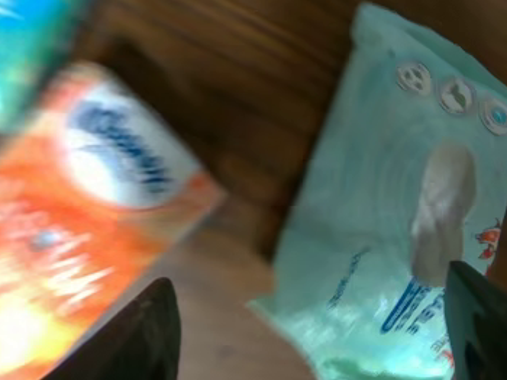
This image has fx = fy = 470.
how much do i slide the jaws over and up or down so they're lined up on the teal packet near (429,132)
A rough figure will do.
Right: 40 millimeters, then up: 13 millimeters
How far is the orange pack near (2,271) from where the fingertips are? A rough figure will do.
~74 millimeters
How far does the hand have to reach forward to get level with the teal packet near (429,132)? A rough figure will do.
~60 millimeters
